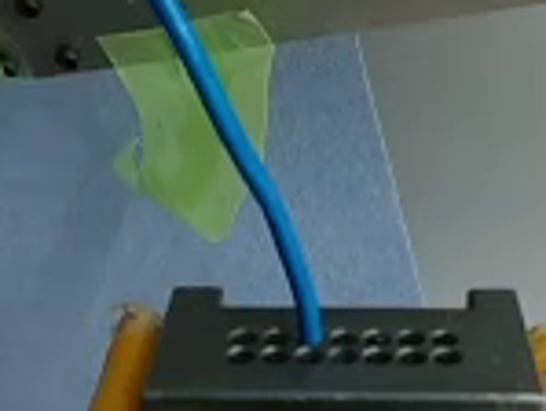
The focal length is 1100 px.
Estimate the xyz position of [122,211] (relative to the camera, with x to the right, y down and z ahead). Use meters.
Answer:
(-0.081, 0.003, 0.603)

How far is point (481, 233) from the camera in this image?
0.686 meters

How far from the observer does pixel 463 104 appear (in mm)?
656

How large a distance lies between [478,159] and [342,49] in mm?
140

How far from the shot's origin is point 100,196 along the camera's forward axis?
60.0 centimetres

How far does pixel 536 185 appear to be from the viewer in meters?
0.676

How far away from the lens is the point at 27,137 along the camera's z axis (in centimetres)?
59.9

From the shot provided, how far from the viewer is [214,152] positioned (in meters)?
0.446

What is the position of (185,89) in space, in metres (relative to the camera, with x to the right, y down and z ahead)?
(-0.036, -0.047, 0.452)

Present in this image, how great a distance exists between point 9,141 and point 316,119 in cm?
16.6

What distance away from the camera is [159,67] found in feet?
1.484

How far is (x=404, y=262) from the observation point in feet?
2.022

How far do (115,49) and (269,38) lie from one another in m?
0.064
